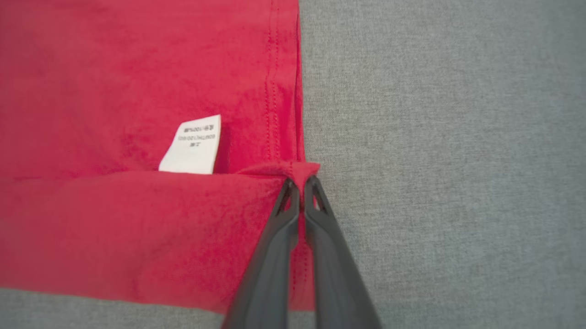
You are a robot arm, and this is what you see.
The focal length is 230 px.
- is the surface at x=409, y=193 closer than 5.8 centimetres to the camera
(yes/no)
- no
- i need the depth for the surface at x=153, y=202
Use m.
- Approximately 0.109 metres.
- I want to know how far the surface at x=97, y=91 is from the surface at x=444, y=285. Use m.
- About 0.229 metres apart.
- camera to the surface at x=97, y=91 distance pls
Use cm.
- I'd estimate 13.0 centimetres.
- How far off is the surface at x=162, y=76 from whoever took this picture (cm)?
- 13.5 centimetres from the camera.
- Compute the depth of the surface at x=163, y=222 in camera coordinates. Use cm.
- About 10.6 centimetres.
